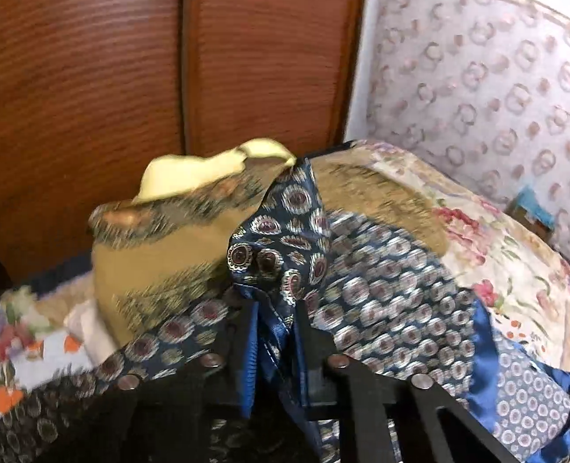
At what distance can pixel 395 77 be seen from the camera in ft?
4.487

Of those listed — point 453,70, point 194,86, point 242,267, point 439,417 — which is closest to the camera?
point 439,417

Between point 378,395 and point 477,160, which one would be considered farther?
point 477,160

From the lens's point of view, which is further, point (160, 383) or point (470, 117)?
point (470, 117)

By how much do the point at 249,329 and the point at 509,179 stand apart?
1.649 m

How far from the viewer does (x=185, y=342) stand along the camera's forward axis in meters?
0.127

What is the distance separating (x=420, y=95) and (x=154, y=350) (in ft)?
5.499

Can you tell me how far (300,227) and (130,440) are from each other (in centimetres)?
11.4

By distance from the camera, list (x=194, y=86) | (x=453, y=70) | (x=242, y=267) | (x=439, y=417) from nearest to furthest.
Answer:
(x=439, y=417), (x=242, y=267), (x=194, y=86), (x=453, y=70)

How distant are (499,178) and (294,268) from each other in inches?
63.51

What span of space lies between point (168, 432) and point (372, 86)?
1803mm

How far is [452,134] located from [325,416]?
164.5 cm

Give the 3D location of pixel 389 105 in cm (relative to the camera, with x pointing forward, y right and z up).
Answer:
(148.1, 62.6, 74.6)

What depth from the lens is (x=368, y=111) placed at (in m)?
1.589

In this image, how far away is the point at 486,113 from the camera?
1.103 meters

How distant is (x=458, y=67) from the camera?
1.089 meters

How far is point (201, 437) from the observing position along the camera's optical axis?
4.7cm

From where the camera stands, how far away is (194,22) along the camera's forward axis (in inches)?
20.88

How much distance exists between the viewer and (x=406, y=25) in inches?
45.46

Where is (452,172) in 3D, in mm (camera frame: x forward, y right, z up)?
(1393, 965, 336)

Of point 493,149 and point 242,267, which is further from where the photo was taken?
point 493,149

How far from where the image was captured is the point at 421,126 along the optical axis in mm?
1405

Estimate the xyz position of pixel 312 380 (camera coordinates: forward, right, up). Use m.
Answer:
(0.072, 0.008, -0.042)
